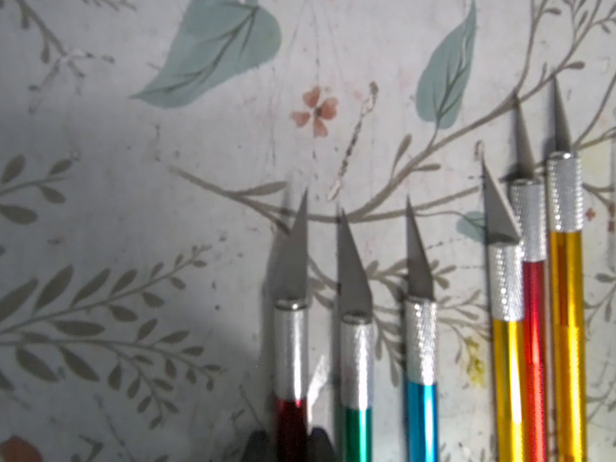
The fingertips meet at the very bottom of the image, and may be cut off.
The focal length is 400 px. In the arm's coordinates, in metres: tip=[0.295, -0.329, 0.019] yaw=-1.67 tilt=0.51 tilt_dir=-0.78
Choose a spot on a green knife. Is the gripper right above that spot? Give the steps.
Green knife: at (356, 420)
Where the gripper would land: (284, 448)
Error right in the picture ≈ 0.018 m
Error up in the picture ≈ 0.006 m
Picture right, in the arm's axes = (cos(yaw), sin(yaw)) = (cos(-1.67), sin(-1.67)) = (-0.099, -0.995)
Picture up, in the arm's axes = (-sin(yaw), cos(yaw)) = (0.995, -0.099)
Move = error right * picture right + error up * picture up = 0.018 * (-0.099, -0.995) + 0.006 * (0.995, -0.099) = (0.004, -0.019) m
New position = tip + move = (0.295, -0.329) + (0.004, -0.019) = (0.299, -0.348) m
Distance to move = sqrt(0.004^2 + (-0.019)^2) = 0.019 m
Lined up (within 0.02 m)? 0.019 < 0.02, so yes
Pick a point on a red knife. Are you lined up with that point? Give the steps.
Red knife: at (291, 347)
Where the gripper would land: (284, 448)
Error right in the picture ≈ 0.002 m
Error up in the picture ≈ 0.024 m
Picture right, in the arm's axes = (cos(yaw), sin(yaw)) = (cos(-1.67), sin(-1.67)) = (-0.099, -0.995)
Picture up, in the arm's axes = (-sin(yaw), cos(yaw)) = (0.995, -0.099)
Move = error right * picture right + error up * picture up = 0.002 * (-0.099, -0.995) + 0.024 * (0.995, -0.099) = (0.024, -0.004) m
New position = tip + move = (0.295, -0.329) + (0.024, -0.004) = (0.319, -0.333) m
Distance to move = sqrt(0.024^2 + (-0.004)^2) = 0.024 m
Lined up (within 0.02 m)? 0.024 >= 0.02, so no
